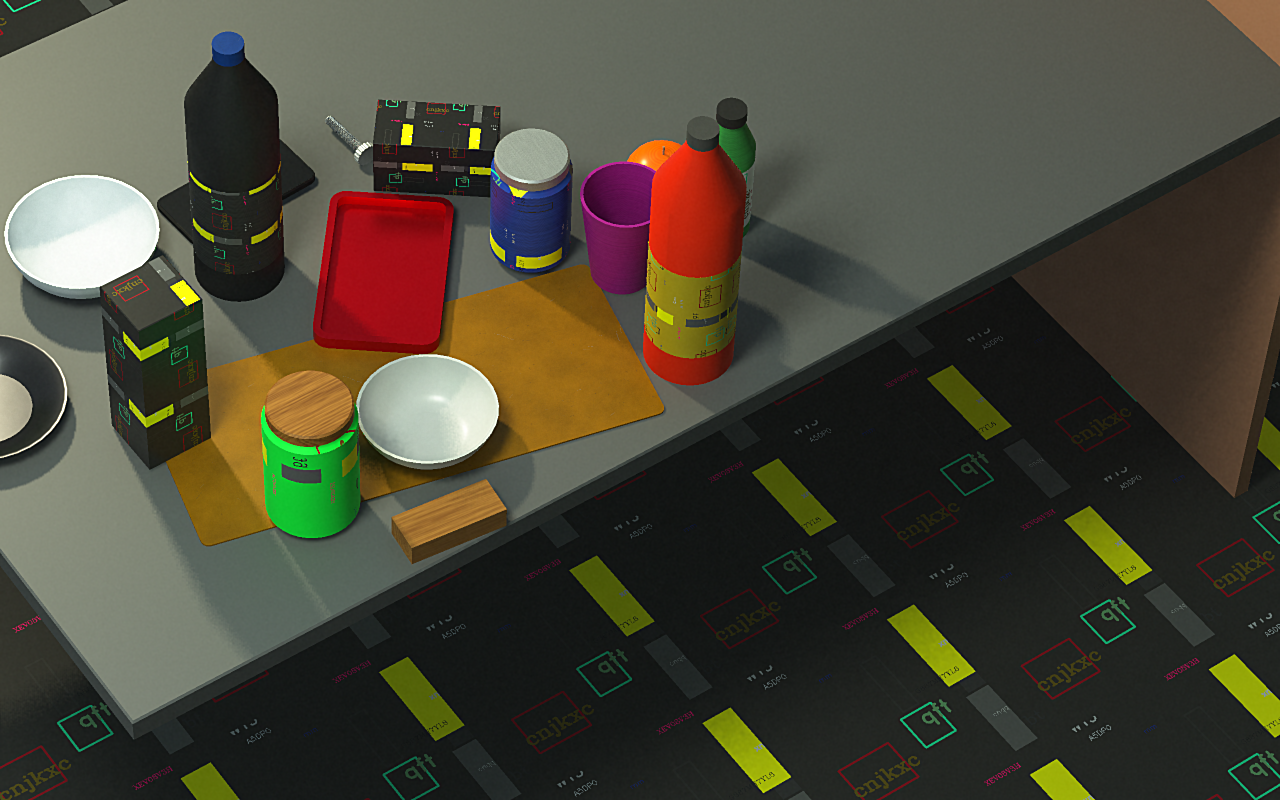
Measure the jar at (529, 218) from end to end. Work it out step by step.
Physical size ≈ 14.5 cm
Opposite edges: (528, 272), (533, 129)
Size in the image = √((533 − 528)² + (272 − 129)²) = 143 px
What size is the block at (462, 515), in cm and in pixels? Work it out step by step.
Physical size ≈ 10.5 cm
Opposite edges: (398, 541), (500, 500)
Size in the image = √((500 − 398)² + (541 − 500)²) = 110 px
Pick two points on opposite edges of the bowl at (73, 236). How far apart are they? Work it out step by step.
Physical size ≈ 14.0 cm
Opposite edges: (22, 273), (138, 192)
Size in the image = √((138 − 22)² + (273 − 192)²) = 141 px
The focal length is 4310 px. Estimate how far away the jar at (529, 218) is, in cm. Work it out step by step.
Depth = focal length × physical size ÷ size in the image = 4310 × 14.5 ÷ 143 = 437.0 cm
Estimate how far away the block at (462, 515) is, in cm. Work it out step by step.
Depth = focal length × physical size ÷ size in the image = 4310 × 10.5 ÷ 110 = 411.4 cm
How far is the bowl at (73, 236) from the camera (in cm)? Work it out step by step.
Depth = focal length × physical size ÷ size in the image = 4310 × 14.0 ÷ 141 = 427.9 cm
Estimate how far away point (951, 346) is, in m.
5.041
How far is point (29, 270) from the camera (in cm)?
418.6
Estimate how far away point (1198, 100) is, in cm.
441.7
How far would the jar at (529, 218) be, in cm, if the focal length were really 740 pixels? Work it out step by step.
Depth = focal length × physical size ÷ size in the image = 740 × 14.5 ÷ 143 = 75.0 cm
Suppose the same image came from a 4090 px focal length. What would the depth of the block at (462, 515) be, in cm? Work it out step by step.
Depth = focal length × physical size ÷ size in the image = 4090 × 10.5 ÷ 110 = 390.4 cm
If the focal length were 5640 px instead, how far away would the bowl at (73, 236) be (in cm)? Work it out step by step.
Depth = focal length × physical size ÷ size in the image = 5640 × 14.0 ÷ 141 = 560.0 cm
